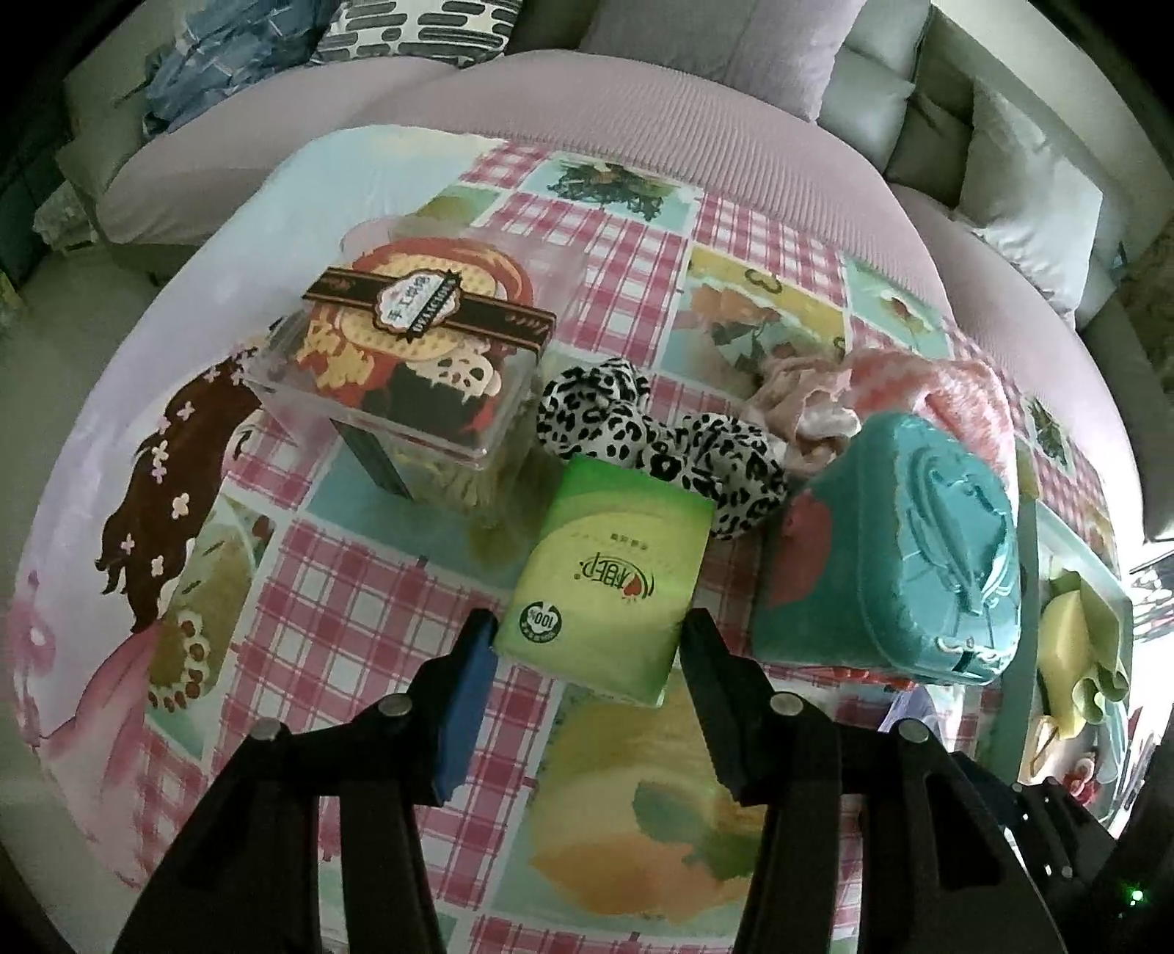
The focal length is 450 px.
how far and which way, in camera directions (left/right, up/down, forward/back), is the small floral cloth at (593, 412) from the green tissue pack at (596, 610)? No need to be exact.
0 inches to the left; 2 inches up; 2 inches forward
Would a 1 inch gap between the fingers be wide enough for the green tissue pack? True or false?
false
